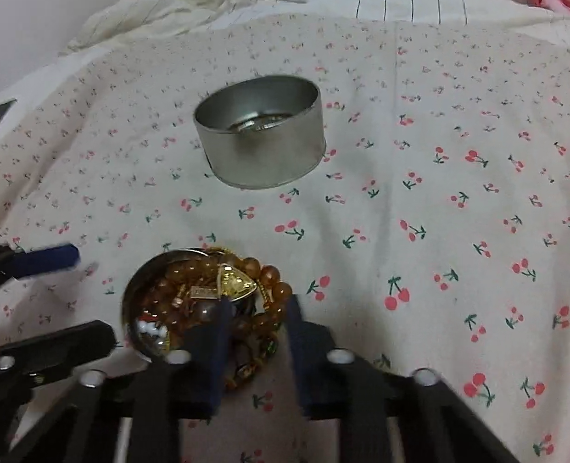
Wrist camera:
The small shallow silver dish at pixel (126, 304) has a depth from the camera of 5.8 in.
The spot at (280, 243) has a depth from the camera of 6.7 in.
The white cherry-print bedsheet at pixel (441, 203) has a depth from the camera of 6.0 in.
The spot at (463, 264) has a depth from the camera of 5.2 in.
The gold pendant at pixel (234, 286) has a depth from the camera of 5.5 in.
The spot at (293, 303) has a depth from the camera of 4.6 in.
